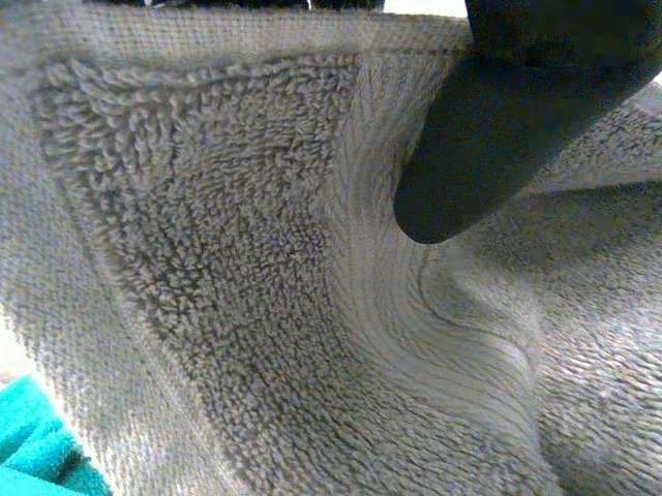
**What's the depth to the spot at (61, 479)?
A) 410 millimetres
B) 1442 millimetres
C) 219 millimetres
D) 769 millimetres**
C

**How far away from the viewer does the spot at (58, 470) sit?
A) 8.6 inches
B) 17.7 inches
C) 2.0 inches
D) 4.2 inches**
A

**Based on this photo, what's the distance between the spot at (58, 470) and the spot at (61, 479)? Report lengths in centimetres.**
0.5 centimetres.

